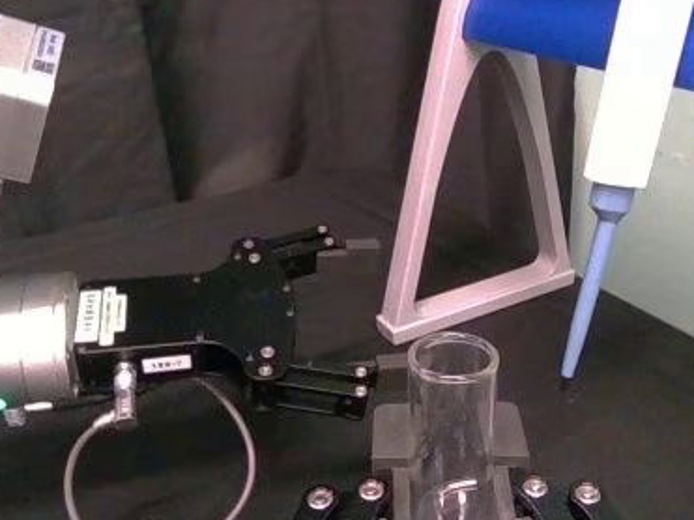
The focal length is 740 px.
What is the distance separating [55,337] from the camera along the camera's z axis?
0.323 metres

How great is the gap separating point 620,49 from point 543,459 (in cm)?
23.9

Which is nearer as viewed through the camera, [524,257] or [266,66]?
[524,257]

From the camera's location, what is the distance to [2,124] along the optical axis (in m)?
0.239

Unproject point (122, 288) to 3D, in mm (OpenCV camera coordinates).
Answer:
(-105, 13, 354)

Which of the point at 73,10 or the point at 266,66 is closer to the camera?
the point at 73,10

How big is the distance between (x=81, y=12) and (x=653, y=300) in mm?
747

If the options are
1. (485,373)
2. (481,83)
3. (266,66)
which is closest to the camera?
(485,373)

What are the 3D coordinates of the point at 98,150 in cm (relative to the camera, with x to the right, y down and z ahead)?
(-24.6, -10.9, 73.7)

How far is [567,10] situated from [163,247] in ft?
1.479

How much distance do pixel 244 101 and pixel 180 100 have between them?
69 mm

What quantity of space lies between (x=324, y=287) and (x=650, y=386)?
0.854ft

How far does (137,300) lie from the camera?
0.350m

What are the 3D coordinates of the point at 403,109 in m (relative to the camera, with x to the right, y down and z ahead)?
(0.066, -0.177, 0.853)

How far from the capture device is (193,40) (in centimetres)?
73.8

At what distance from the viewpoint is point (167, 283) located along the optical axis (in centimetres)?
36.0

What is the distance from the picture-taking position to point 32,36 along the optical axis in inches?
9.68

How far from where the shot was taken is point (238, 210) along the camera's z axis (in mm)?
772

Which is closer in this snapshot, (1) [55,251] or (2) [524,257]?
(2) [524,257]

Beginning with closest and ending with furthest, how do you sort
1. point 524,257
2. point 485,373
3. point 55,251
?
point 485,373
point 524,257
point 55,251

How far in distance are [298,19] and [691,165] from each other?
47.2 centimetres

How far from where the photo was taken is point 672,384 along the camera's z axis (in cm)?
47.4

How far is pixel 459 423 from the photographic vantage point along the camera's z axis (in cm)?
14.6
